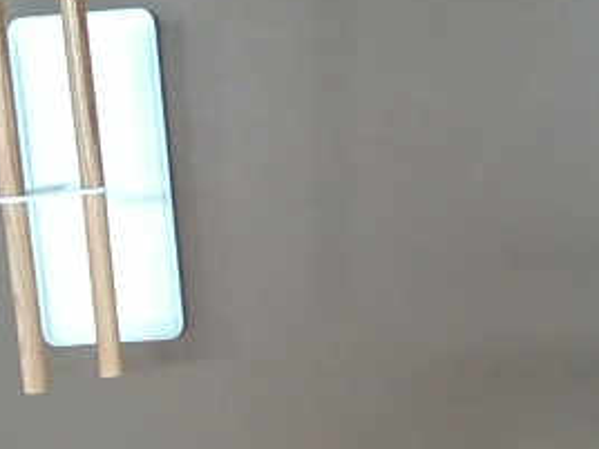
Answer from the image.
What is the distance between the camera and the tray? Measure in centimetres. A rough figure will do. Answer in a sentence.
I'd say 64 cm.
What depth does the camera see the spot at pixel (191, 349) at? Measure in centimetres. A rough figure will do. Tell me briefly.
66 cm, roughly.
